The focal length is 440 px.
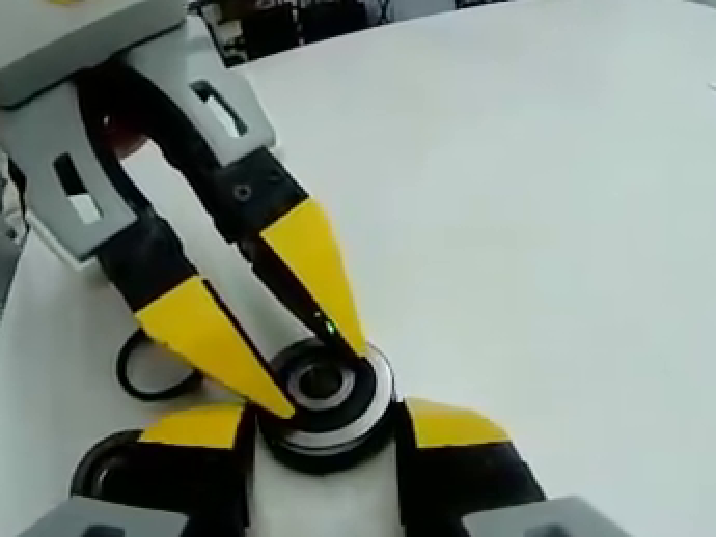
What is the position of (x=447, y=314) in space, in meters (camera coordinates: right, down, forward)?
(0.033, 0.018, 0.163)

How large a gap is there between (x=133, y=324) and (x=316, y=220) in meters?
0.110

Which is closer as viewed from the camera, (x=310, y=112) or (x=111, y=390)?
(x=111, y=390)

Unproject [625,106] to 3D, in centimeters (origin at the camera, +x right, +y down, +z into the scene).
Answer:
(20.6, -11.1, 27.1)

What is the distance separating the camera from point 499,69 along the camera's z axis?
0.364 meters

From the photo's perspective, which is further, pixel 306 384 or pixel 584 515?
pixel 306 384

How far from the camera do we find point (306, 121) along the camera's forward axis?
0.331 meters

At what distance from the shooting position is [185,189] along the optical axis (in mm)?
273

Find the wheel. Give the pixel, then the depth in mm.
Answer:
(331, 401), 120 mm

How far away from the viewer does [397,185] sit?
0.777ft

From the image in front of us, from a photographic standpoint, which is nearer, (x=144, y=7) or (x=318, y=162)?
(x=144, y=7)

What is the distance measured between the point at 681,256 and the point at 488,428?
133 mm

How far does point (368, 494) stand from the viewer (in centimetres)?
11.5

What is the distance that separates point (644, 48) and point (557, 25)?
14.2cm

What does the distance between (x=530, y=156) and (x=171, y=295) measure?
0.692 feet

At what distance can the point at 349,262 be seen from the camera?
0.636 ft

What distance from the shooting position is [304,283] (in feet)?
0.406

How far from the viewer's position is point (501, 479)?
7.8 centimetres
